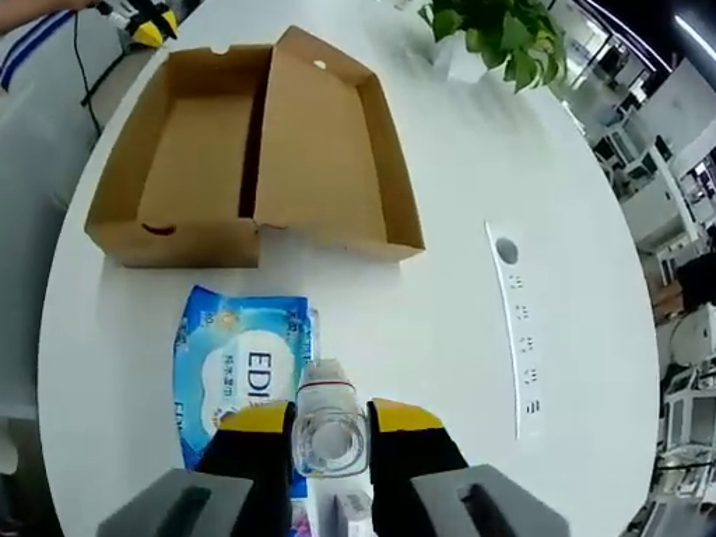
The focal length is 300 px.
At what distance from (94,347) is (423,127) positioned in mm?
535

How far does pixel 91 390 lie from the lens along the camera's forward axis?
0.18 metres

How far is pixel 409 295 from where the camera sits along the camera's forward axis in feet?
1.02

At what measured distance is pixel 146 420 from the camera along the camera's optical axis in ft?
0.64

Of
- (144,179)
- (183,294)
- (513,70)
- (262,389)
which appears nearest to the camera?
(262,389)

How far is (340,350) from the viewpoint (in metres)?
0.27

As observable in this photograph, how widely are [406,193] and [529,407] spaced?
0.30 metres

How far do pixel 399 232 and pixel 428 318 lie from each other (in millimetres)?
96

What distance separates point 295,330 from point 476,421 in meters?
0.22

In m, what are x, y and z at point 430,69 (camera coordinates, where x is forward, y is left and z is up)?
(0.533, -0.170, 0.441)

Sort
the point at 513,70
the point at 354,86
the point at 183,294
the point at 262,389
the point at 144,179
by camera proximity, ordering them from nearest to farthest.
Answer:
the point at 262,389 < the point at 183,294 < the point at 144,179 < the point at 354,86 < the point at 513,70

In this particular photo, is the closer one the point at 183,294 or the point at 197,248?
the point at 197,248

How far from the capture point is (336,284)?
11.62 inches

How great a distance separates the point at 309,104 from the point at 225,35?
0.41m

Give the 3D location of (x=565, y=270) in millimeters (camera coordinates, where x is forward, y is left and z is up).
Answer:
(398, -344, -2)

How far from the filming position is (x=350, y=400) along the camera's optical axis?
109 millimetres

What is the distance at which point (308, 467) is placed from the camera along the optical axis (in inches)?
3.39

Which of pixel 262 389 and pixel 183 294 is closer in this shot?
pixel 262 389

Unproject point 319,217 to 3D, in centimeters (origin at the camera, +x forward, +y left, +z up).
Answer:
(25.0, 3.3, 4.4)

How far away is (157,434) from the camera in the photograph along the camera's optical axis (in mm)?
194

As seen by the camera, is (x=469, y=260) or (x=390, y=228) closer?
(x=390, y=228)

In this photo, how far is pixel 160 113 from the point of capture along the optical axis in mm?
288

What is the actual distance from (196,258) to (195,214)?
71 millimetres
